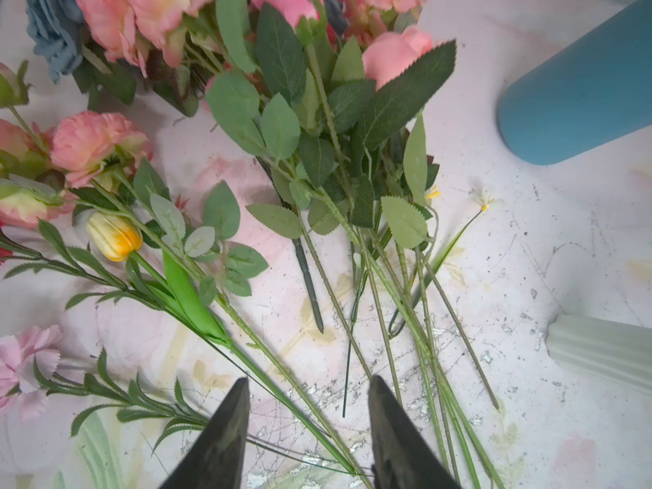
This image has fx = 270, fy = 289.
If the yellow bud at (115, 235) were stacked directly on top of the white ribbed vase, which way would the yellow bud have to shift sideways in the image: left or right?
[A] right [B] left
[A] right
If a visual-servo error is the yellow bud's pixel position minus the white ribbed vase's, does the x part of that error point right or left?
[A] left [B] right
[A] left
If the camera image were accidentally flipped horizontally once, which side of the gripper would the pale pink carnation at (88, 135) be on, right or left?
[A] left [B] right
[B] right
